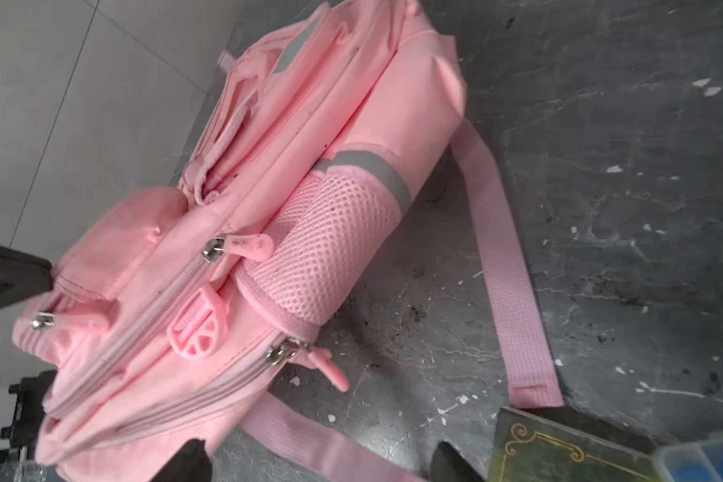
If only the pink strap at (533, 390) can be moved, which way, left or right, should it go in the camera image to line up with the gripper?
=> left
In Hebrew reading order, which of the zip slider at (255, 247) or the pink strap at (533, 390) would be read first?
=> the pink strap
